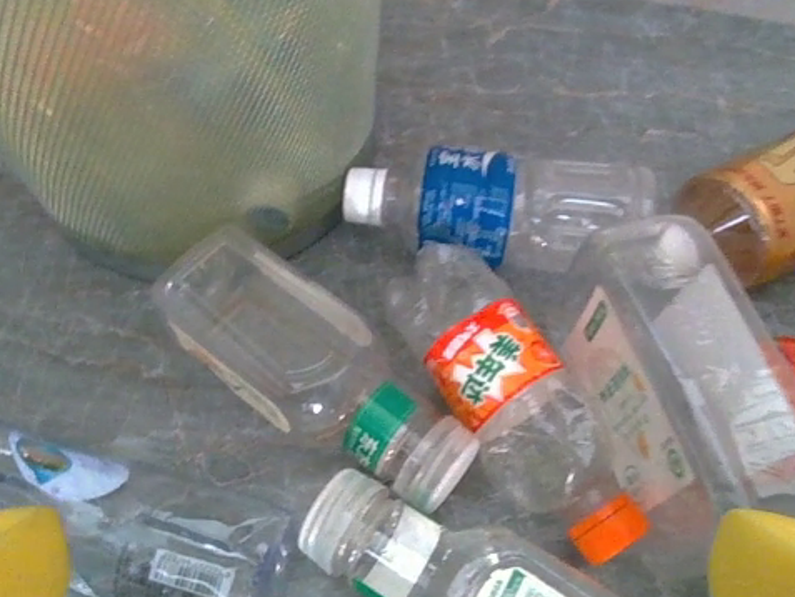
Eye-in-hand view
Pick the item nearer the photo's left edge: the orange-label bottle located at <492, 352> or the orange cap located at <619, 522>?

the orange-label bottle

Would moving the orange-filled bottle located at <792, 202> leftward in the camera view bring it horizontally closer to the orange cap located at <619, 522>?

yes

